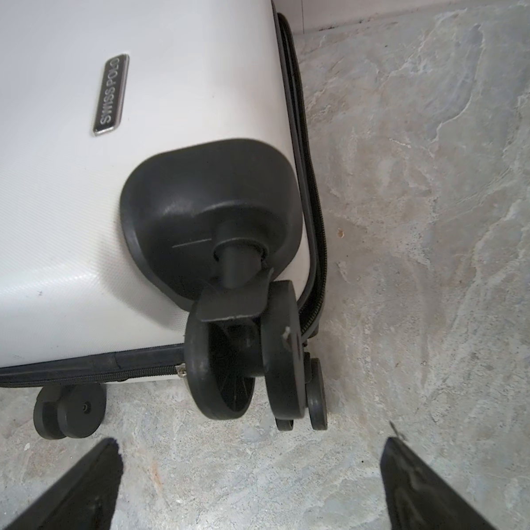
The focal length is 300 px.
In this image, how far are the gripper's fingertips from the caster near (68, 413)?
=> 28.5cm
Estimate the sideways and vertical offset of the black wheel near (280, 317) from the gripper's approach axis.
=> Right: 1.6cm, then up: 2.5cm
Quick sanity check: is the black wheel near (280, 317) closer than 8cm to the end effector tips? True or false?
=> True
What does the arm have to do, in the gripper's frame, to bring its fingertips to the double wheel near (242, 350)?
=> Right: 0.1cm, then up: 0.6cm, then forward: 4.2cm
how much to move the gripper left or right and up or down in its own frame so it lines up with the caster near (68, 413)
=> Left: 17.6cm, then down: 15.8cm
